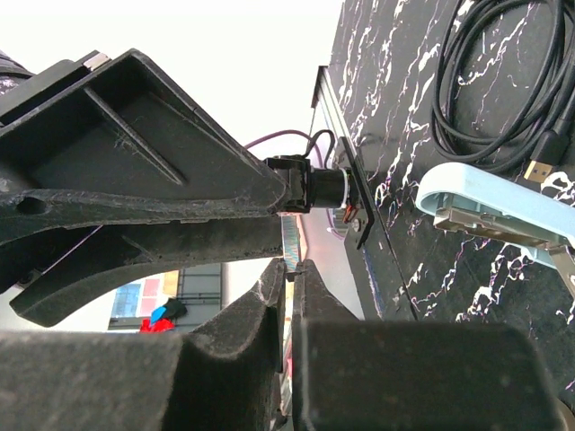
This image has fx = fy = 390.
Could you estimate how far the point at 249,47 is from the camera?
[A] 0.487 metres
[B] 1.748 metres
[C] 1.141 metres
[D] 0.745 metres
D
The point at 505,378 and the point at 249,47: distance?
[A] 0.794 metres
[B] 0.383 metres
[C] 1.644 metres
[D] 0.185 metres
A
Calculate the distance from the point at 572,73 to the point at 179,26.
[A] 1.244 metres
[B] 0.663 metres
B
How far does the point at 572,73 lie from the point of view of this shot?
[A] 0.097 metres
[B] 0.207 metres
B
Please give distance of the point at 403,259 from the point at 125,178.
[A] 0.239 metres
[B] 0.513 metres
[C] 0.753 metres
[D] 0.350 metres
D
what depth is the point at 179,26 at
[A] 0.707 metres
[B] 0.376 metres
[C] 1.329 metres
[D] 2.498 metres
A
I want to know how far the point at 403,259 is from the camera.
[A] 0.799 metres
[B] 0.429 metres
B
How far into the scene is the point at 125,178, counting from the camera?
[A] 0.031 metres
[B] 0.296 metres
[C] 0.066 metres
[D] 0.140 metres
D
